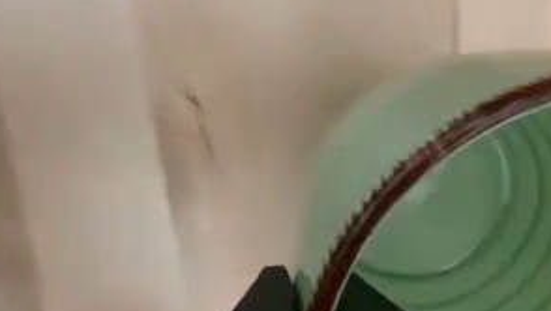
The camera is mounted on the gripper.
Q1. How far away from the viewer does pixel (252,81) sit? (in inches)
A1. 6.9

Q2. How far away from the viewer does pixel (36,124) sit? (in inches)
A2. 6.6

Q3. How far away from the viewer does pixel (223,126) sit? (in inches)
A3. 7.0

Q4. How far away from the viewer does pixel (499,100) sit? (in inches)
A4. 3.3

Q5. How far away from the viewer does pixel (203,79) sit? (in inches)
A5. 6.8

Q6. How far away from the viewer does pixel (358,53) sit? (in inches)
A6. 7.1

